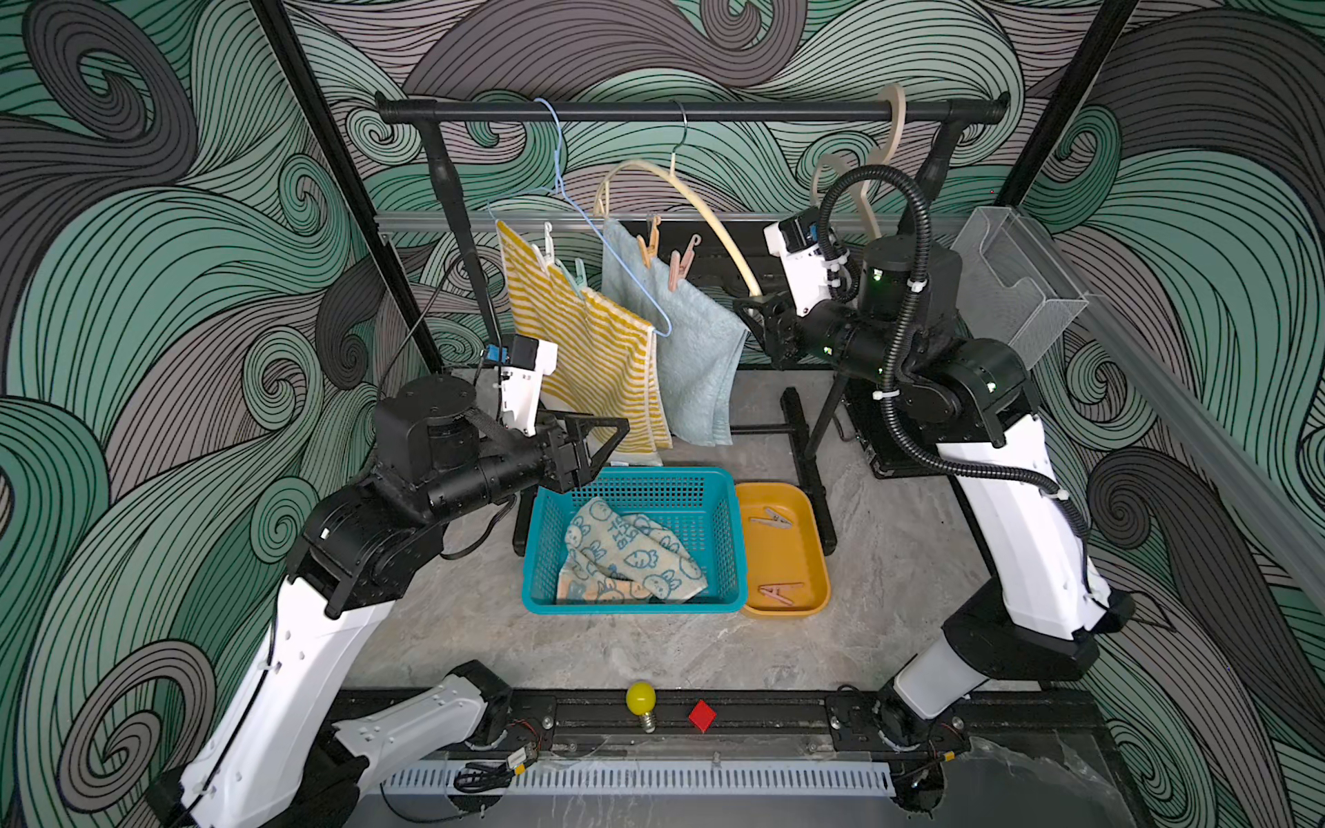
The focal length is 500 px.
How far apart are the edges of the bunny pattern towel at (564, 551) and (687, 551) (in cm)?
22.0
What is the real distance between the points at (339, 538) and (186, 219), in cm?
53.2
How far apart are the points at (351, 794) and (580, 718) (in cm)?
39.2
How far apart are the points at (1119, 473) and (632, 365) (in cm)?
73.0
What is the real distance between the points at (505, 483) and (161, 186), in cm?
55.7
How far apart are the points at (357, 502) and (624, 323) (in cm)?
36.0
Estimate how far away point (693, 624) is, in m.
0.849
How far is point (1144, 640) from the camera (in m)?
0.695
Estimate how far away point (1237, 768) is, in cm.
58.7
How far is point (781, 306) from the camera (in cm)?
50.0
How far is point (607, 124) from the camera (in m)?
0.860
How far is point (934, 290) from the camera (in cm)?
37.0
